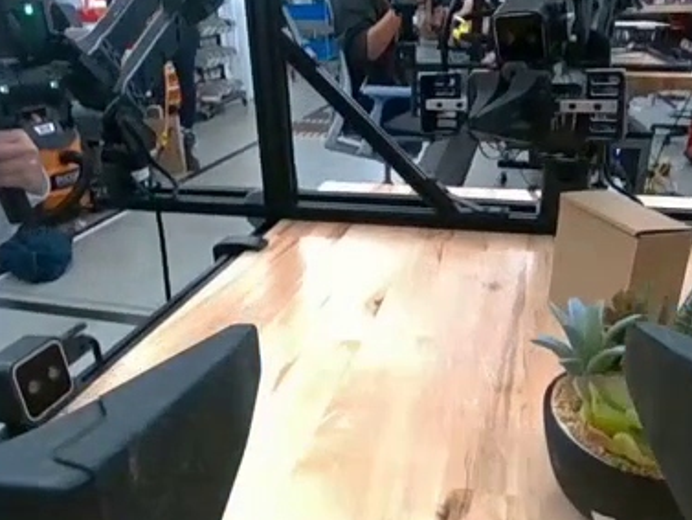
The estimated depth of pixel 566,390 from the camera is 31.9 cm.
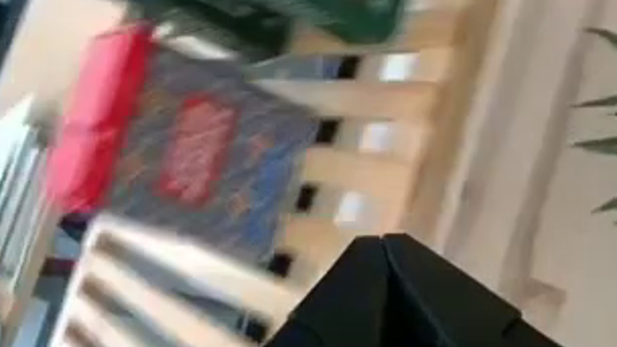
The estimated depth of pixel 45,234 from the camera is 107.2 cm.
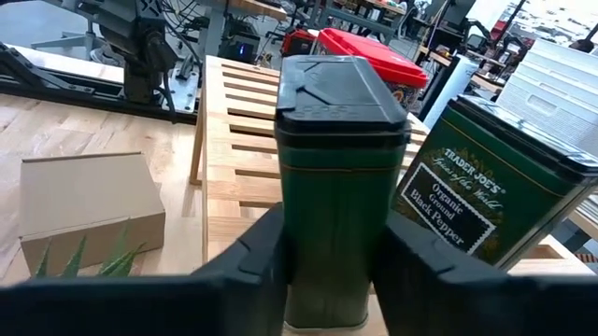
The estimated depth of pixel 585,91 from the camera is 75.6 cm.
